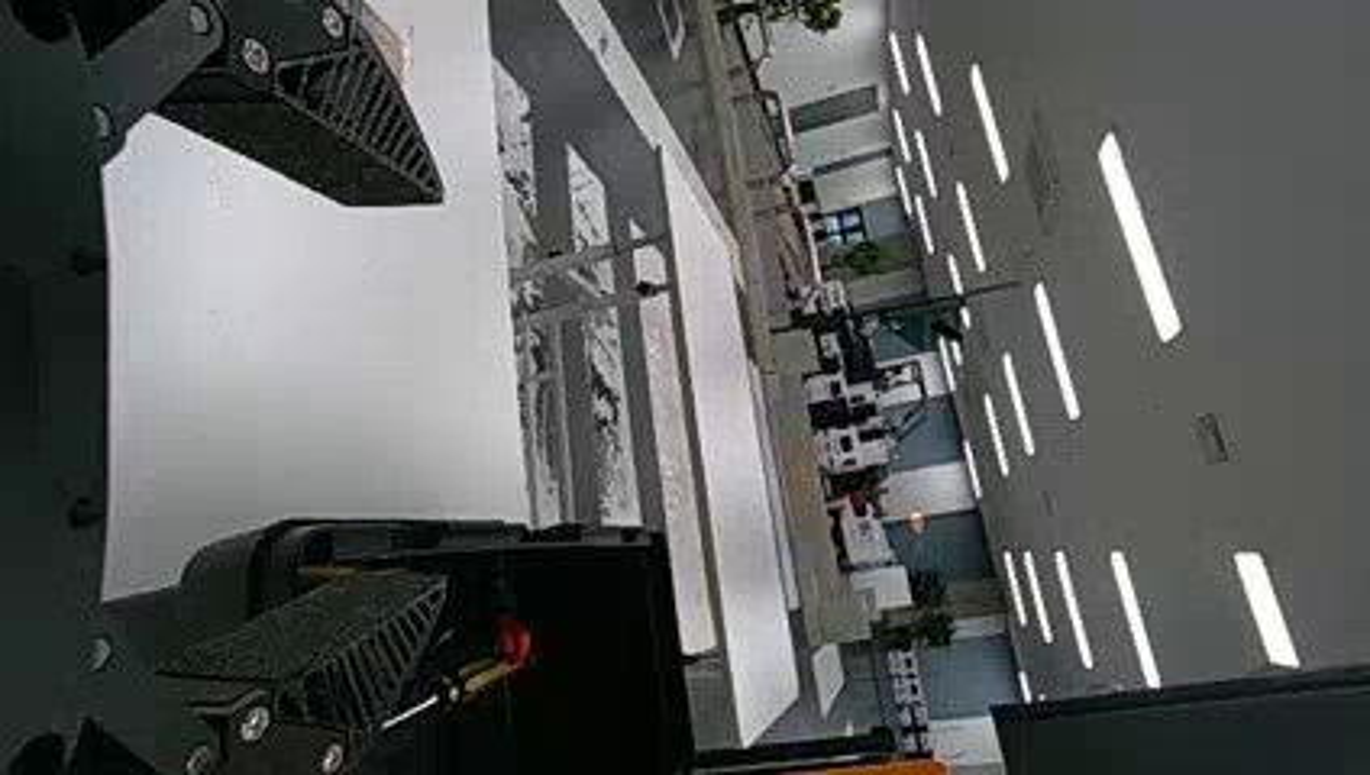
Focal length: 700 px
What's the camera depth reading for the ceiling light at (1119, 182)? 405.6 cm.
